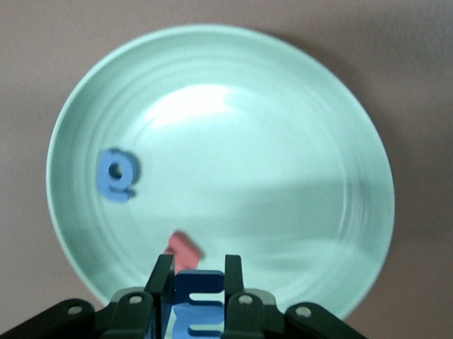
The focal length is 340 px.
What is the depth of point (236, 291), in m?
0.127
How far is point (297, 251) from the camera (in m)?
0.207
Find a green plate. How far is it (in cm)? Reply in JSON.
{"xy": [261, 155], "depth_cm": 19.7}
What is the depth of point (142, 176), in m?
0.218
